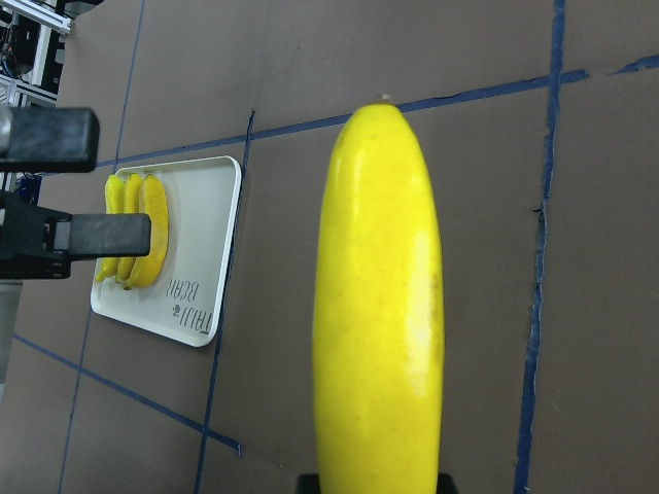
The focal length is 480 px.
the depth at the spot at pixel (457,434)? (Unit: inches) 15.9 inches.
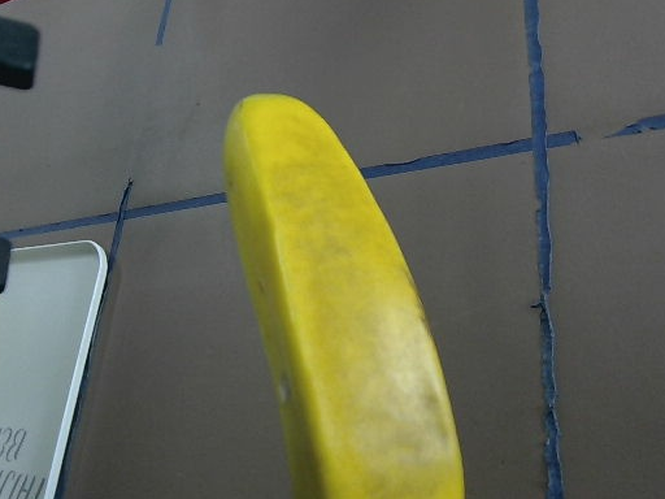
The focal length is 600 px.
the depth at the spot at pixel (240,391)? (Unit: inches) 17.9 inches.
